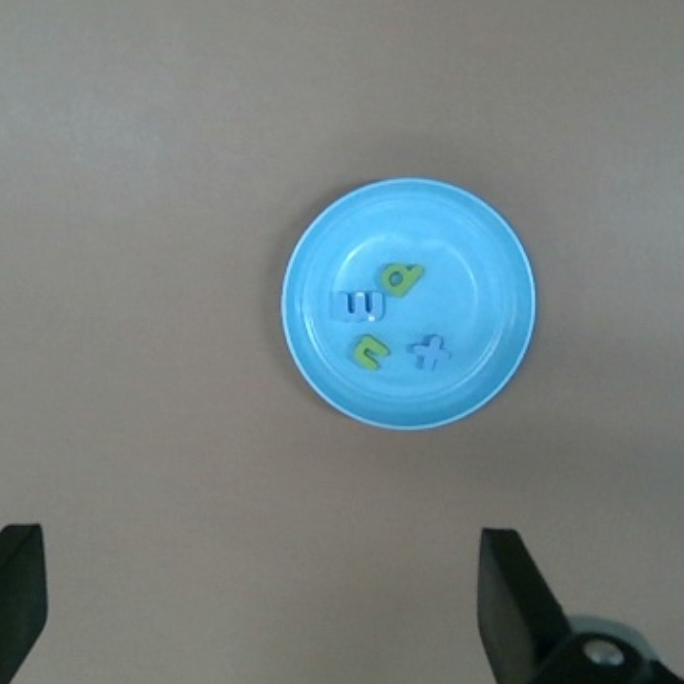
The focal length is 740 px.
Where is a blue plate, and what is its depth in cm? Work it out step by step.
Location: (409, 283)
Opposite edges: (281, 303), (534, 303)
Span in pixels = 534 - 281 = 253 px
Physical span ≈ 20.0 cm
Depth = focal length × physical span / span in pixels = 740 × 20.0 / 253 = 58.5 cm
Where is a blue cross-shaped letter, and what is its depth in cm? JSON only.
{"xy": [430, 354], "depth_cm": 61.0}
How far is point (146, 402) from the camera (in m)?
0.622
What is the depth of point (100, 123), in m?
0.601
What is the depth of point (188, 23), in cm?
59.2
